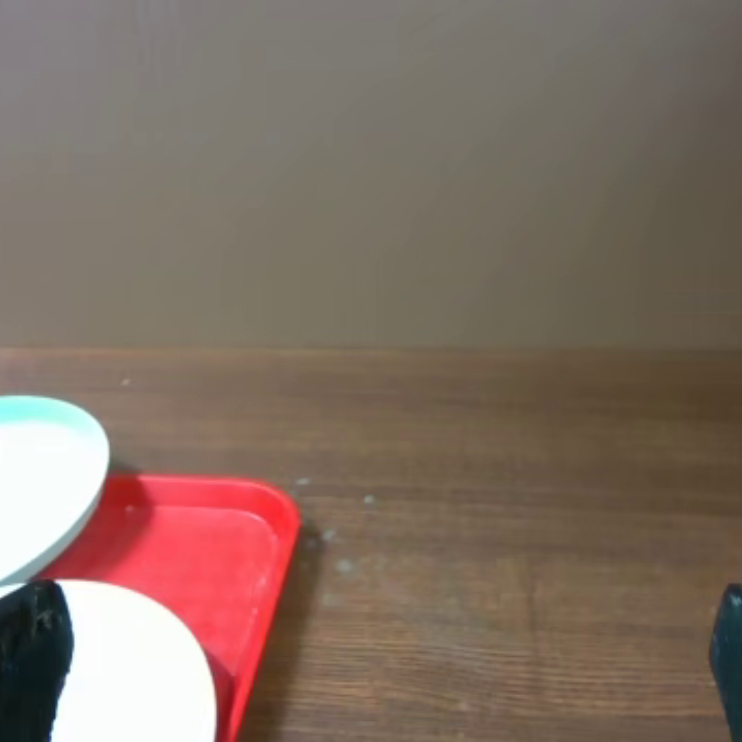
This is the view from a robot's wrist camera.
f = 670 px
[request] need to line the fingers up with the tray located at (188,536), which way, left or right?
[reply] Left.
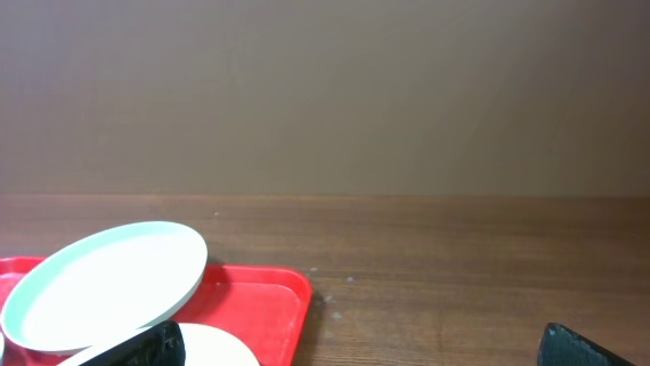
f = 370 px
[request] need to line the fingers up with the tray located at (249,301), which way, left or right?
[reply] Left.
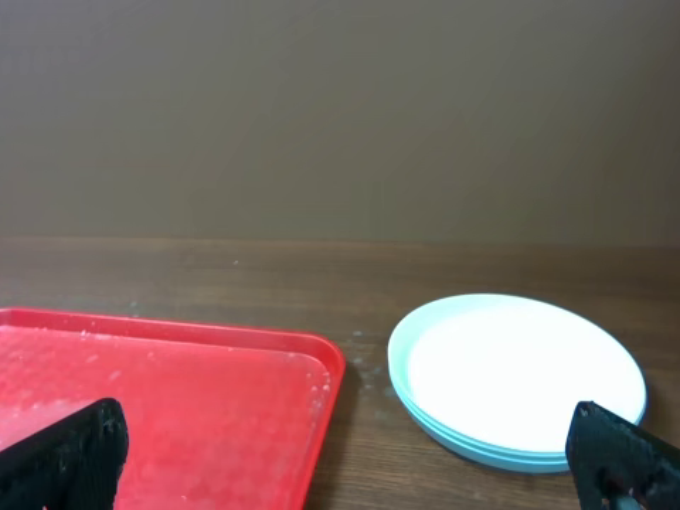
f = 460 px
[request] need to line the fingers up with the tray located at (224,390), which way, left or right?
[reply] Left.
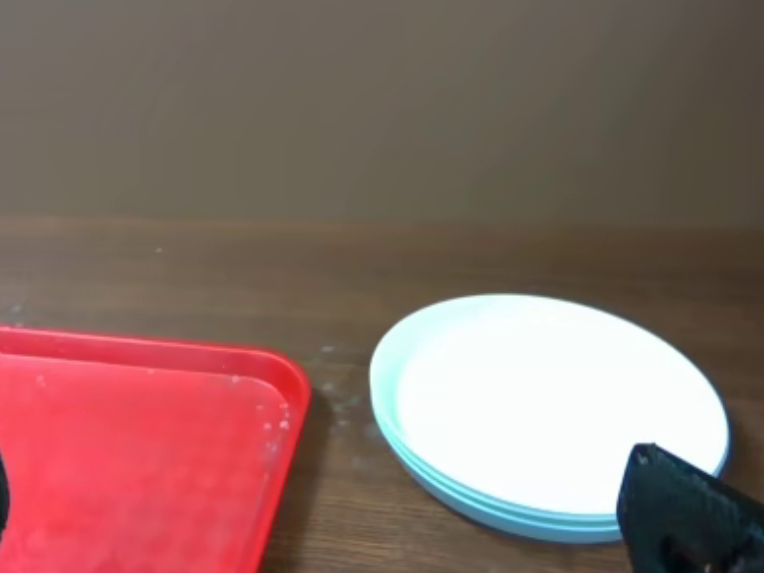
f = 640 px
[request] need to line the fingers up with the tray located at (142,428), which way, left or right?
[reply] Left.
